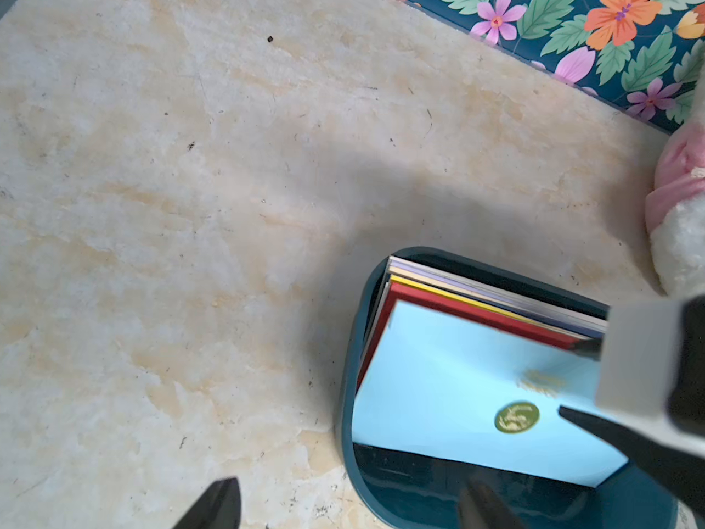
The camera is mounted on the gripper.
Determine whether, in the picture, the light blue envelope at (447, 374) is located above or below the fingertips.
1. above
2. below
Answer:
1
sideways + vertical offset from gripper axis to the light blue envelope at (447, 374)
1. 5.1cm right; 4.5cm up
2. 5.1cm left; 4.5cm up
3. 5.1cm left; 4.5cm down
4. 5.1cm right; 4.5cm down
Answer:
4
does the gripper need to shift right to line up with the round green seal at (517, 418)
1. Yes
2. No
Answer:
1
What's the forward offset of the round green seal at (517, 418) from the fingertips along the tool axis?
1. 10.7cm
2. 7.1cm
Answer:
1
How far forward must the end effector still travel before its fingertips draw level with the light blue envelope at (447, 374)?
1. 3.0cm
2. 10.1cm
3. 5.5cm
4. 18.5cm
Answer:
2
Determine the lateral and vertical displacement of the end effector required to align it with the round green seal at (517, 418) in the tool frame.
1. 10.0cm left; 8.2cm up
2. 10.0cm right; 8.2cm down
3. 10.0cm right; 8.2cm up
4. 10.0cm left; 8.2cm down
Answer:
2
